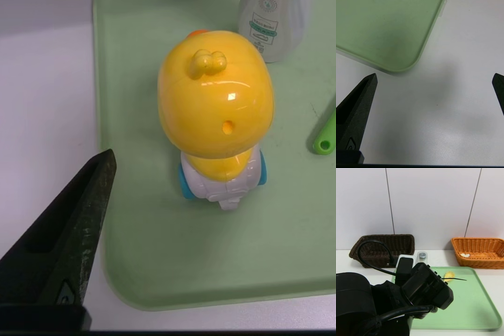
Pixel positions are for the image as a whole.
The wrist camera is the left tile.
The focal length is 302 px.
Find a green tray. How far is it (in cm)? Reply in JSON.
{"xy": [278, 243], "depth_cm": 20.4}
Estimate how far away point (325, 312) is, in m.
0.196
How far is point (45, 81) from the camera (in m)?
0.241
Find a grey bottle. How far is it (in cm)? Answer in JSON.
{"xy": [273, 28], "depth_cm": 18.7}
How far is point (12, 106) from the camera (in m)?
0.238
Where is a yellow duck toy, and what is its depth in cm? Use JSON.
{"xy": [215, 98], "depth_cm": 10.5}
